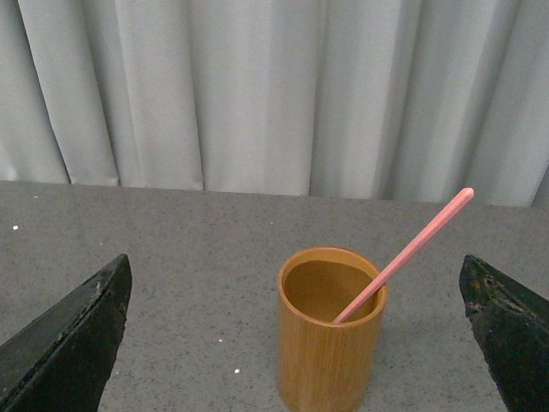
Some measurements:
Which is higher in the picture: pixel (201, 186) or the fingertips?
pixel (201, 186)

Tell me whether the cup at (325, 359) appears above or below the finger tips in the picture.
below

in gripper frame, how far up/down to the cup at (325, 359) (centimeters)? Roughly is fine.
20 cm down

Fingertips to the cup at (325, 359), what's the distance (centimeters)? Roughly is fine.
23 cm

